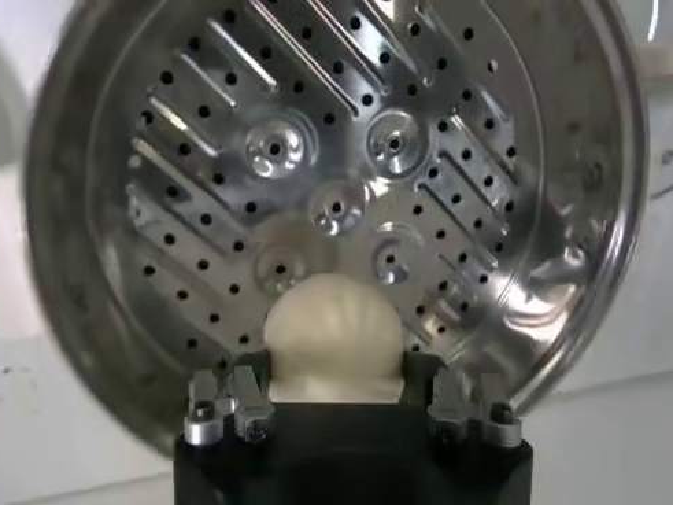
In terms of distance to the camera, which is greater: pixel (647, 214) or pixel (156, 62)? pixel (647, 214)
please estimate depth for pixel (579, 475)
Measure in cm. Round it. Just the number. 46
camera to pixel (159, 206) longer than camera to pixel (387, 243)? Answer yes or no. No.
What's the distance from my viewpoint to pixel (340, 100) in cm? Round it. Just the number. 25
